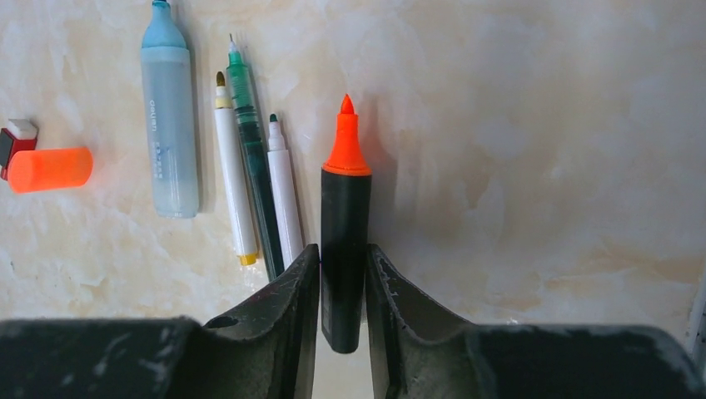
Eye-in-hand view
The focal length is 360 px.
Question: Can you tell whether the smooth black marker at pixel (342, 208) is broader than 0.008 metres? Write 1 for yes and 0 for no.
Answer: 1

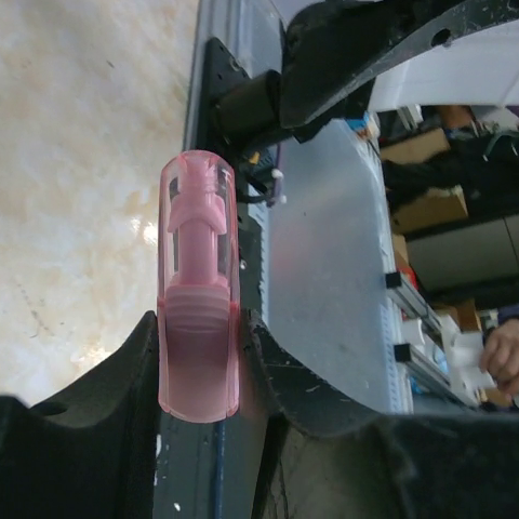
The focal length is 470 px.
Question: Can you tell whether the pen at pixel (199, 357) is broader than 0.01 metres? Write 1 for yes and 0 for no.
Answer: 1

